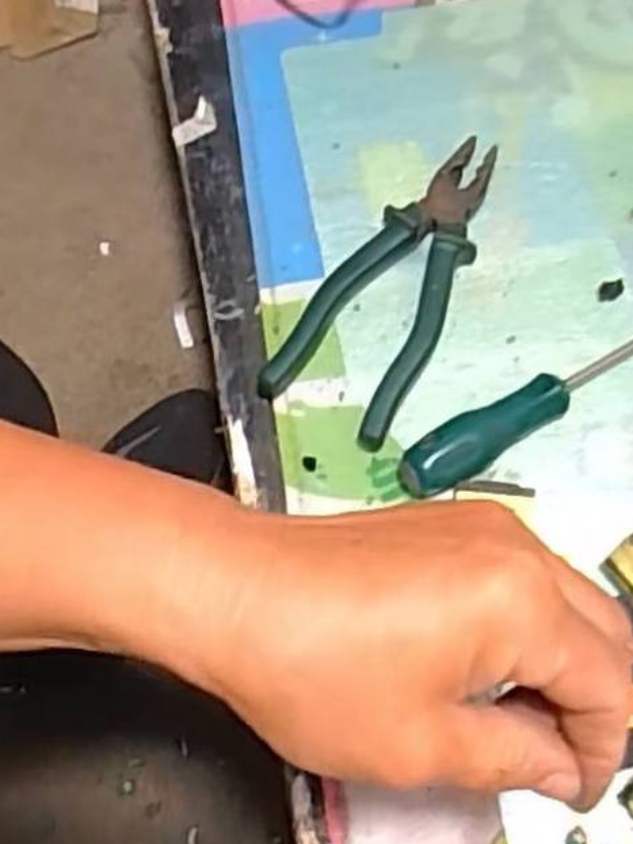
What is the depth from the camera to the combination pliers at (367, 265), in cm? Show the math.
Edge pixels: (495, 149), (261, 397)
Real span across the line of sight ≈ 19.3 cm
Span in pixels = √((495 − 261)² + (397 − 149)²) = 341 px
Focal length ≈ 980 px
Depth = focal length × real span / span in pixels = 980 × 19.3 / 341 = 55.5 cm
